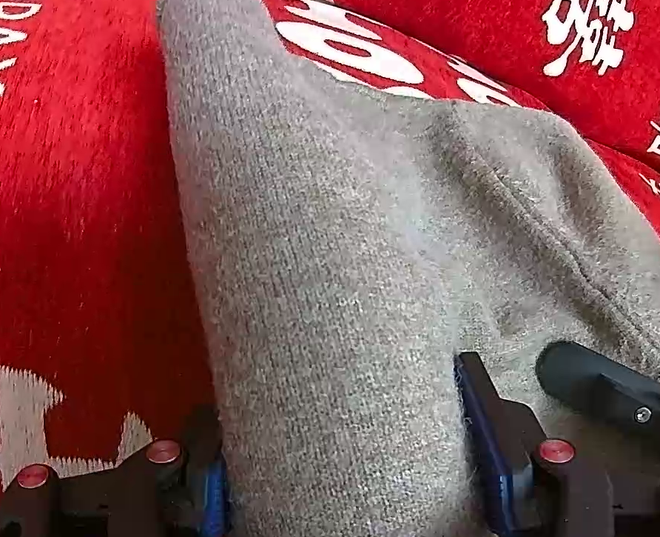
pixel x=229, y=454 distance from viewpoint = 0.086 metres
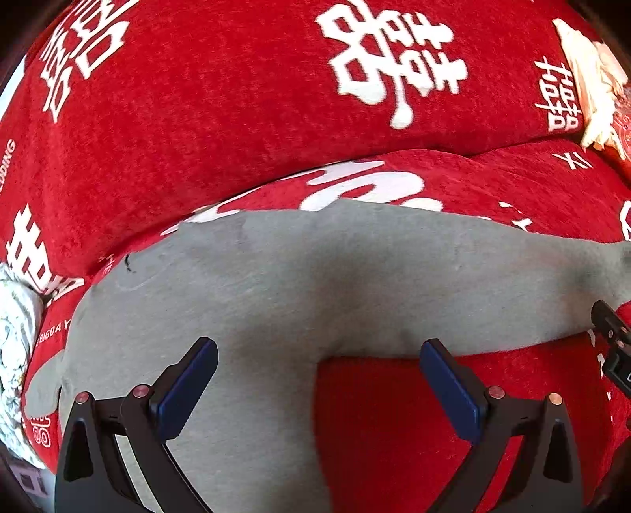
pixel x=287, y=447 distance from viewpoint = 0.116 metres
